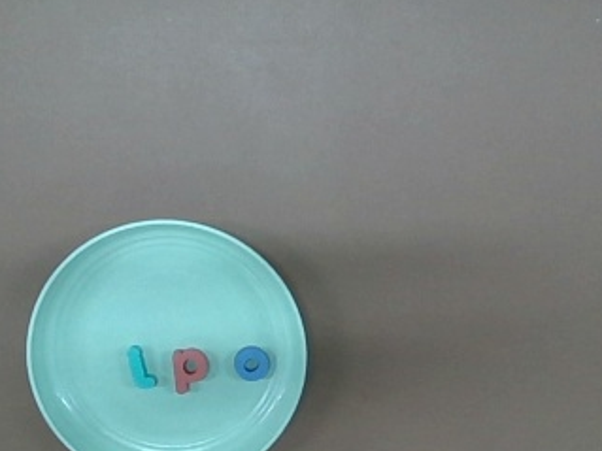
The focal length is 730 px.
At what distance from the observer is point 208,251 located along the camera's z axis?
1.712 feet

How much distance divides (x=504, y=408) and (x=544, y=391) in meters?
0.03

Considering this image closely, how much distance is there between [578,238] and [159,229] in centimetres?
30.5

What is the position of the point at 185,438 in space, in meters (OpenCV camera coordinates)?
(-0.086, 0.159, 0.539)

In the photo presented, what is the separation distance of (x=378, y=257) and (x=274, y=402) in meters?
0.13

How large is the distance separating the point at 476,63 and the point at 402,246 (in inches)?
5.51

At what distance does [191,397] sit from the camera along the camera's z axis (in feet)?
1.76

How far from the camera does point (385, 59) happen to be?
521 millimetres

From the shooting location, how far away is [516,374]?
1.821 feet

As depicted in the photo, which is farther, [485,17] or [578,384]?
[578,384]

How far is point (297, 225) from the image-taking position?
0.53 metres

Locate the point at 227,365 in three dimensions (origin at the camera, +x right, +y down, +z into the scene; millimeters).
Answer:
(-54, 103, 535)

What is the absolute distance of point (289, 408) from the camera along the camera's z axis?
1.711 feet

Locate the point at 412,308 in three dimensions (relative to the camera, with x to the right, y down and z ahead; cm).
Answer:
(8.2, 6.2, 54.4)

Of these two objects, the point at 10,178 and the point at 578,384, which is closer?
the point at 10,178

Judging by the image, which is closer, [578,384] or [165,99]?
[165,99]

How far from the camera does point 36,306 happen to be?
50.0cm

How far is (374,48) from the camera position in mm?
519

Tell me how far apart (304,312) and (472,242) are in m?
0.13

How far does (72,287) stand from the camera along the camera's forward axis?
51.5 cm

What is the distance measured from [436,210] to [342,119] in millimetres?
95
